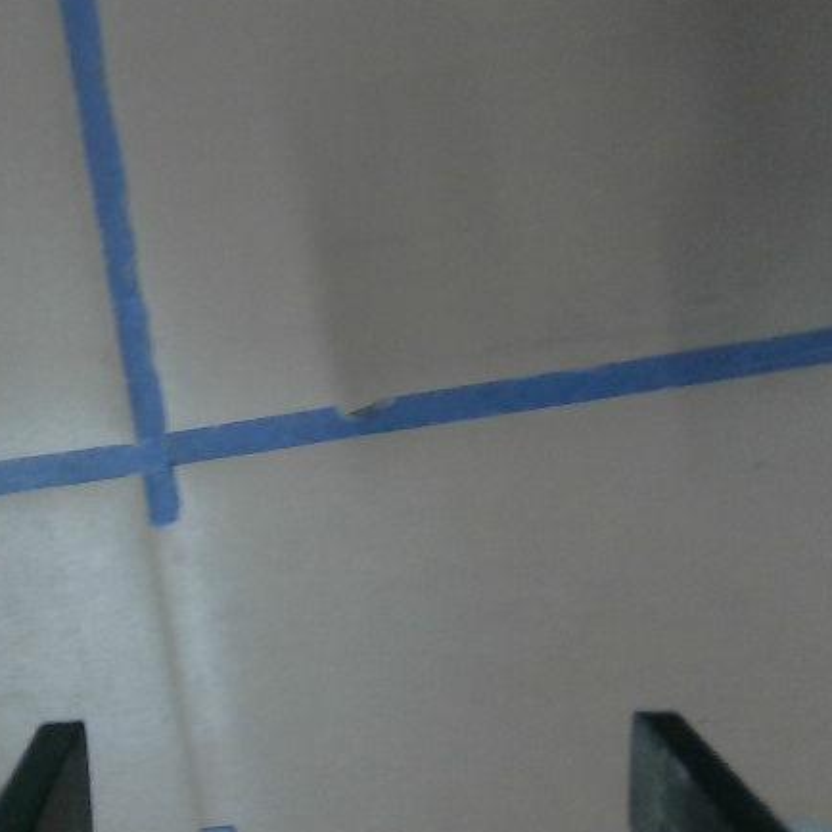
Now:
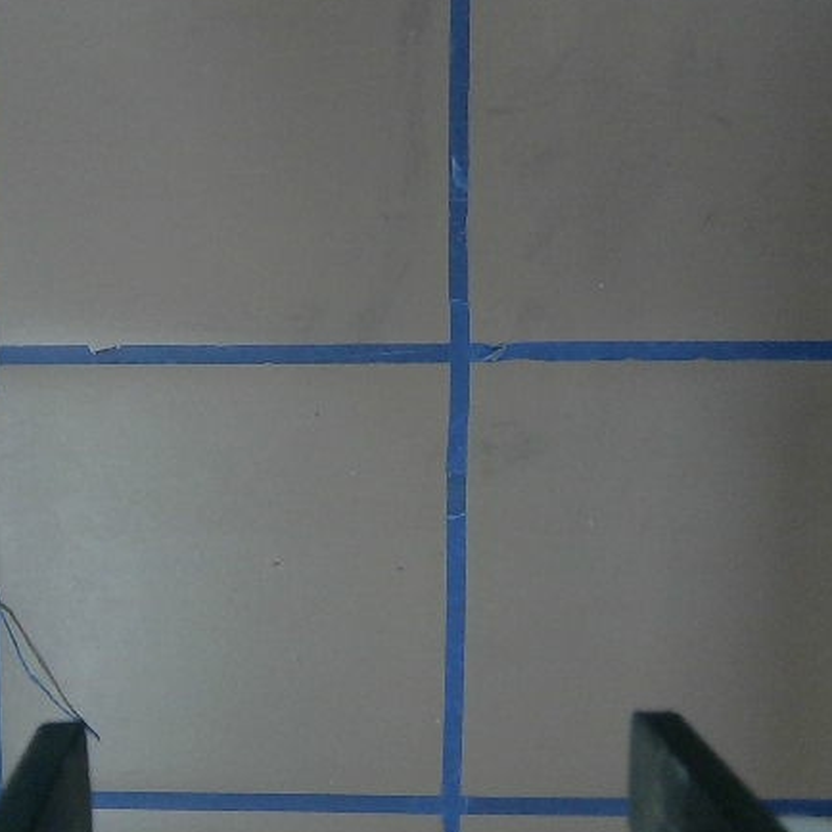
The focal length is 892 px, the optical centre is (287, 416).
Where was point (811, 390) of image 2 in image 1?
out of view
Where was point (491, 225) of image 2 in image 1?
out of view
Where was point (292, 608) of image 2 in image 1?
hidden
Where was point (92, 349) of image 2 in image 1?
[345, 412]
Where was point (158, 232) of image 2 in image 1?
[437, 183]
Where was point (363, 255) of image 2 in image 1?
[826, 166]
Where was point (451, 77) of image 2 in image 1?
out of view
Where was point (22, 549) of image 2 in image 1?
[267, 760]
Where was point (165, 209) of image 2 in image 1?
[447, 138]
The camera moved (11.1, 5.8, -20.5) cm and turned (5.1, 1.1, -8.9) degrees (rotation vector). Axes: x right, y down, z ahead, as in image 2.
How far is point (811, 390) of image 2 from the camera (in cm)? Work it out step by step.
Same point in image 1: out of view, so can't triangulate
Depth: about 45.2 cm
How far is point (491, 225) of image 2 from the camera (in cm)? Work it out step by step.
Same point in image 1: out of view, so can't triangulate
Depth: about 45.1 cm
